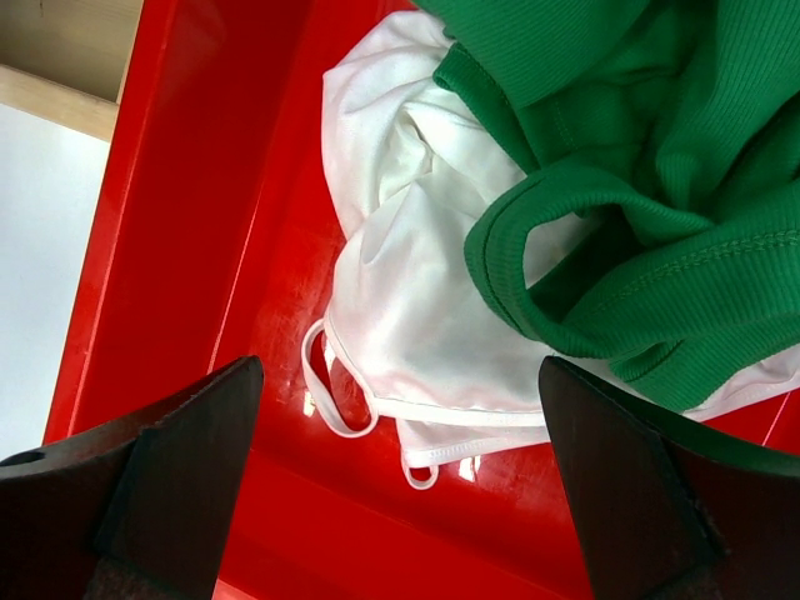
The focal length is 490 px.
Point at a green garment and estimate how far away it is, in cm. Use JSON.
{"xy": [645, 115], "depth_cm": 17.2}
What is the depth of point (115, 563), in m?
0.075
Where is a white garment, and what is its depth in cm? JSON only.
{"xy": [415, 169], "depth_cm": 18.9}
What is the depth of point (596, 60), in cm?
14.7
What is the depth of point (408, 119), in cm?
18.3
